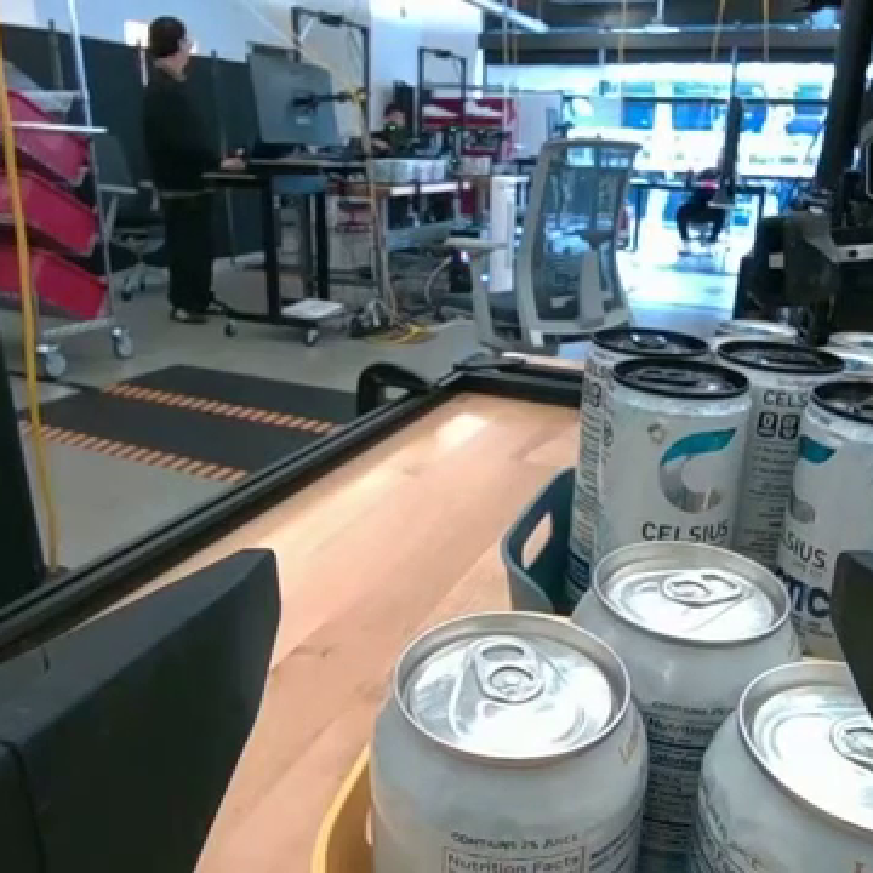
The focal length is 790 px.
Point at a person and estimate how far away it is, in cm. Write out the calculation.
Location: (178, 146)
Endpoints: (154, 173), (240, 160)
Apparent size = sqrt((240 - 154)^2 + (173 - 160)^2) = 87 px
Physical size: about 43.6 cm
Distance from the camera = focal length * physical size / apparent size = 790 * 43.6 / 87 = 395.9 cm
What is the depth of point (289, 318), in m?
4.167
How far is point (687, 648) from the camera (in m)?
0.198
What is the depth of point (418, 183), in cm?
409.0
